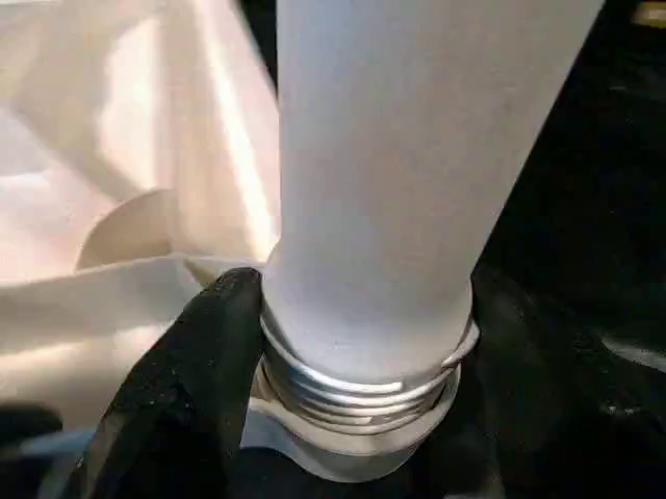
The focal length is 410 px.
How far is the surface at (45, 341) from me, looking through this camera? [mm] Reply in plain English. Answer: The depth of the surface at (45, 341) is 146 mm.
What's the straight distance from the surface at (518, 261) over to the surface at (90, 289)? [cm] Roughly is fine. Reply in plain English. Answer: The 3D distance between the surface at (518, 261) and the surface at (90, 289) comes to 18 cm.
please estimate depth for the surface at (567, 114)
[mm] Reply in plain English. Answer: Seen from the camera, the surface at (567, 114) lies at a depth of 285 mm.
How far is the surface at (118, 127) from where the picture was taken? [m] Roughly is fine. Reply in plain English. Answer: The camera is separated from the surface at (118, 127) by 0.24 m.
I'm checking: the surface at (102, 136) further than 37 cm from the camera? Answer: Nope.
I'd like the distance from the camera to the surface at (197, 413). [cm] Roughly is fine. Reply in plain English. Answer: The surface at (197, 413) sits 6 cm from the camera.
